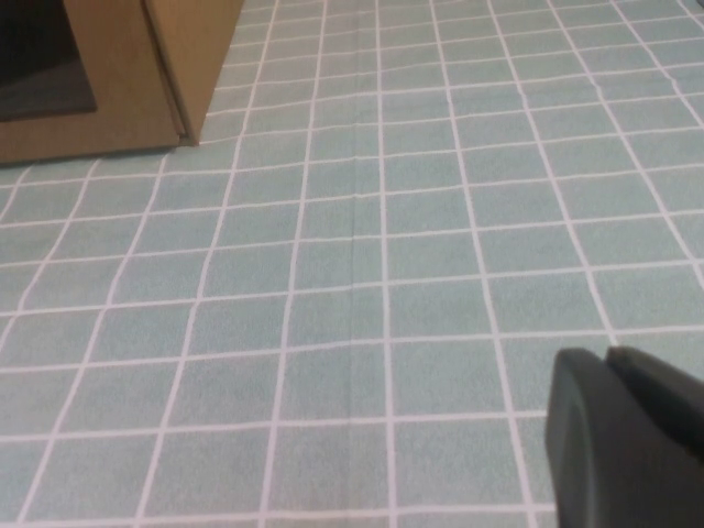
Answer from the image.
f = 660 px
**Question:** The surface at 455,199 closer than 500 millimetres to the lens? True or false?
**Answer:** True.

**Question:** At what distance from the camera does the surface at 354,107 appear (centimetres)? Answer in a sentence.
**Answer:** The distance from the camera to the surface at 354,107 is 46.2 centimetres.

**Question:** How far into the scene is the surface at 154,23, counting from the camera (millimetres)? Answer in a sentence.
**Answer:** The camera sees the surface at 154,23 at a depth of 396 millimetres.

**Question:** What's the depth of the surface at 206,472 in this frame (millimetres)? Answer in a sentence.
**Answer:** Seen from the camera, the surface at 206,472 lies at a depth of 257 millimetres.

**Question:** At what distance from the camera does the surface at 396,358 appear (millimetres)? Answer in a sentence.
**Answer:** From the lens, the surface at 396,358 is about 287 millimetres away.

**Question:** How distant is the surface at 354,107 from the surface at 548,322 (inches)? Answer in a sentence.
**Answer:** From the surface at 548,322 to the surface at 354,107 it is 9.2 inches.

